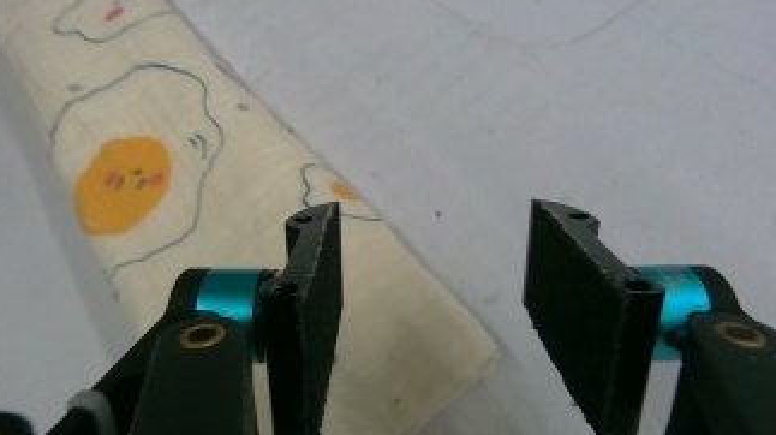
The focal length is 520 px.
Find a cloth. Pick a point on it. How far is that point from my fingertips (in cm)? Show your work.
Where the fingertips would meet: at (422, 255), depth ≈ 11.2 cm
Cloth: at (188, 171), depth ≈ 17.6 cm
Forward = object depth - fingertip depth = 17.6 - 11.2 = 6.4 cm
Right of the fingertips ≈ -7.4 cm
Down from the fingertips ≈ -2.5 cm
Distance = √(forward² + right² + down²) = √(6.4² + (-7.4)² + (-2.5)²) = 10.1 cm
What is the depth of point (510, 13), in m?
0.199
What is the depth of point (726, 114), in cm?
15.7
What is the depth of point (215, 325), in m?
0.066
